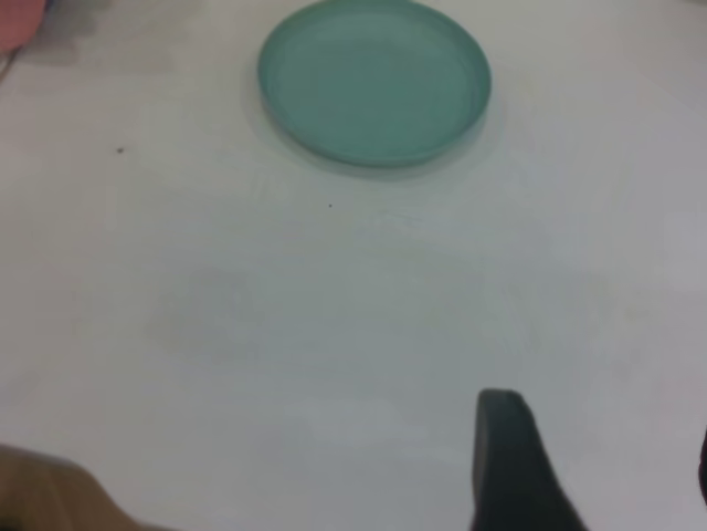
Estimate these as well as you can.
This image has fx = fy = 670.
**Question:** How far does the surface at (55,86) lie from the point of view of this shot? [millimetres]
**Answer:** 583 mm

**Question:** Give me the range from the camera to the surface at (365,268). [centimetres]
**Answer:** 50.2 cm

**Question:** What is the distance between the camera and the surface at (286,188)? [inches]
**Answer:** 21.2 in

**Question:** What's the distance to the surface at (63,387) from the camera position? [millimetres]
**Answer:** 446 mm

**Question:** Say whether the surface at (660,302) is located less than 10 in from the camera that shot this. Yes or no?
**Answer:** no

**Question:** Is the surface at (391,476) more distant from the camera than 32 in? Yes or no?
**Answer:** no

